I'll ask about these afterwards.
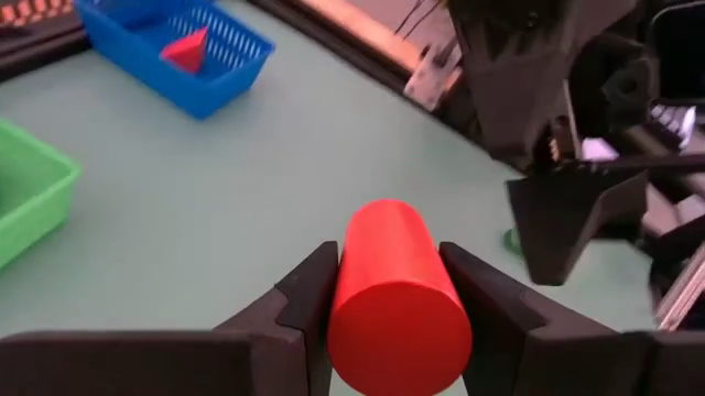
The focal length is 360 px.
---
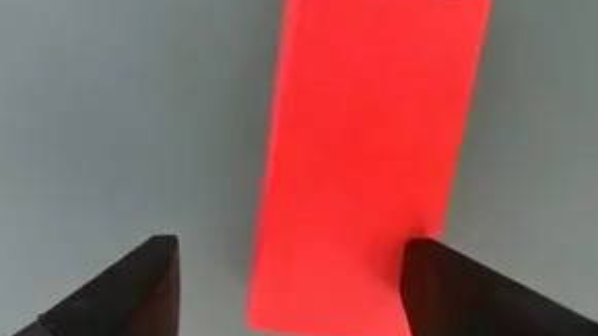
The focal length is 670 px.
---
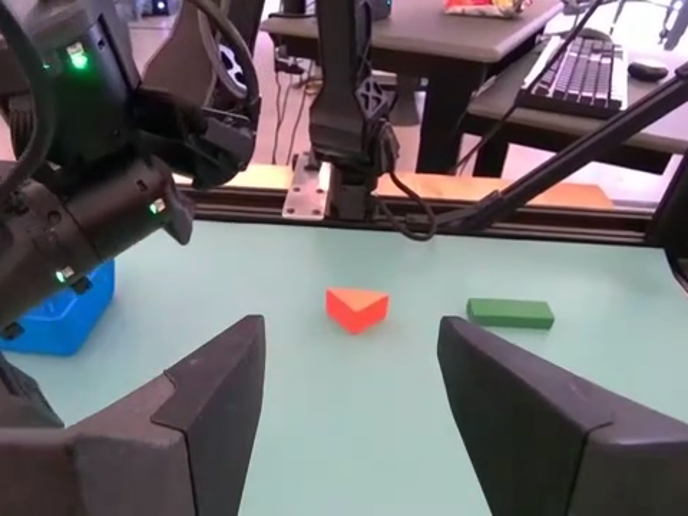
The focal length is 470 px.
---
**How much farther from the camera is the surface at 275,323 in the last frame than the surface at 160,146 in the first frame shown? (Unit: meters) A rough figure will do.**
0.11 meters.

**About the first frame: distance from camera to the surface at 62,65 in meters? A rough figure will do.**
Around 0.33 meters.

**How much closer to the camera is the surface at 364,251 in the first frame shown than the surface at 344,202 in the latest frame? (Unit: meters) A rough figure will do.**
0.47 meters.

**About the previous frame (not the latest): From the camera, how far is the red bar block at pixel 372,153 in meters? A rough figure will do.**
Around 0.11 meters.

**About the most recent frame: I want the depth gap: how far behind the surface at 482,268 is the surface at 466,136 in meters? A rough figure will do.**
Around 0.34 meters.

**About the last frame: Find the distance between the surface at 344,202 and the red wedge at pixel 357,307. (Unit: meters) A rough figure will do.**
Around 0.18 meters.

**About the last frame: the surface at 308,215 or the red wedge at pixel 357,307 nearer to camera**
The red wedge at pixel 357,307.

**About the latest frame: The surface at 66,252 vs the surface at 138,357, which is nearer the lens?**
The surface at 66,252.

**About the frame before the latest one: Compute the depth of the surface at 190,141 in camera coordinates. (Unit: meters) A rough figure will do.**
Around 0.13 meters.

